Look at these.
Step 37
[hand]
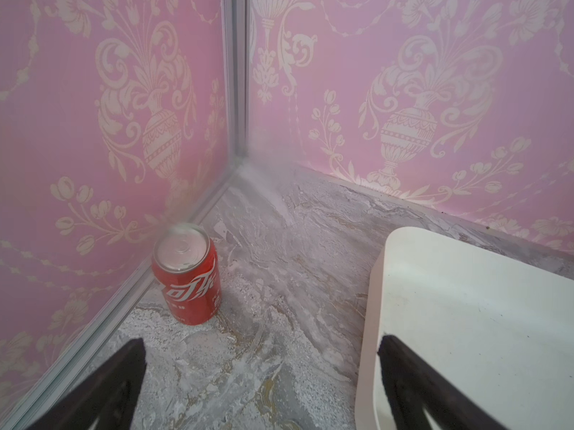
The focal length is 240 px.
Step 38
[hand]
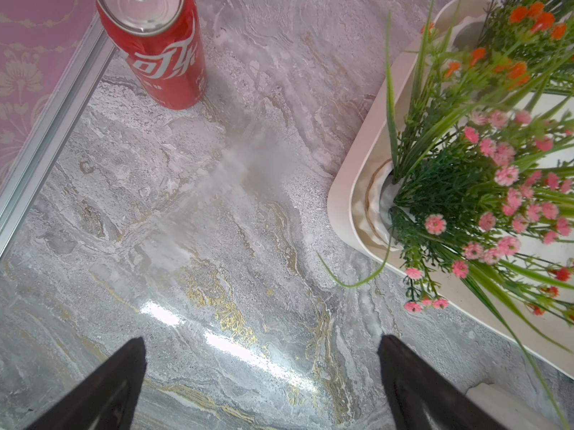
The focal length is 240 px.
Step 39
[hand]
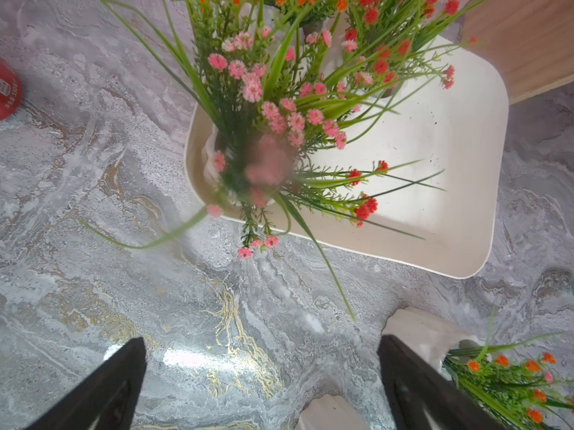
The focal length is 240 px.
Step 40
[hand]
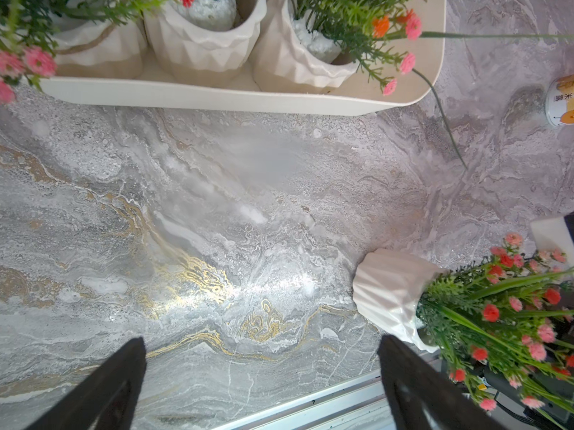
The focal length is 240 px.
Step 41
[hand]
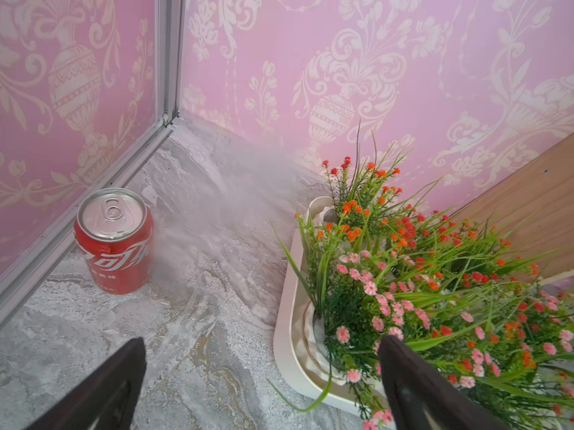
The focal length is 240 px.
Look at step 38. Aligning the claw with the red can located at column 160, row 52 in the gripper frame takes 6.9 cm left and 10.4 cm up.
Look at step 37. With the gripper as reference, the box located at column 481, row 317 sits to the right.
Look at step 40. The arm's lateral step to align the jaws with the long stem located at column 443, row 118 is 24.8 cm right.
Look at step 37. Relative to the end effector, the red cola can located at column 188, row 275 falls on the left.
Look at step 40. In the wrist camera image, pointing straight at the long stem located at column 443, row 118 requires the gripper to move up.
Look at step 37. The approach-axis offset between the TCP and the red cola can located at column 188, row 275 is 11.0 cm.
